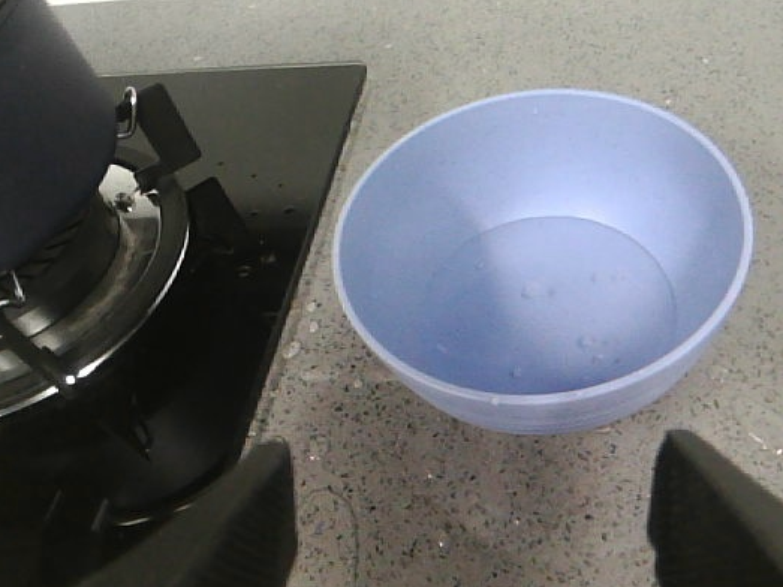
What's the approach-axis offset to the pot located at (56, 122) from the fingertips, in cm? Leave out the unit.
19.6

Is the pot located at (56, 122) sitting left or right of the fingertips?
left

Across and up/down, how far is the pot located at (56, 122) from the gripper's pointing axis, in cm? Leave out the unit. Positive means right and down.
[-16.2, -3.1]

